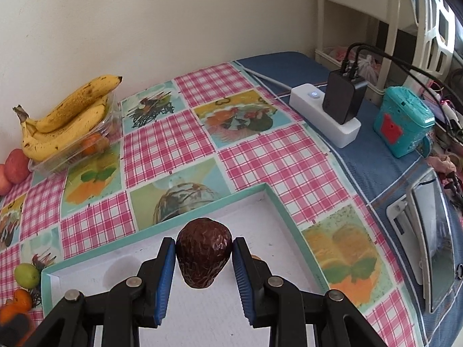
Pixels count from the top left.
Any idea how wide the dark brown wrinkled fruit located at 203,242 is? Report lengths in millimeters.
~33 millimeters.
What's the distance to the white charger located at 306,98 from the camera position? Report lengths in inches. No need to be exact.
~10 inches.
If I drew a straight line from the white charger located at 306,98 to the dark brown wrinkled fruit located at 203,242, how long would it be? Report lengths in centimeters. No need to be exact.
~26 centimeters.
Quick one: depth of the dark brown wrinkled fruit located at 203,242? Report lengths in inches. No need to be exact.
~4 inches.
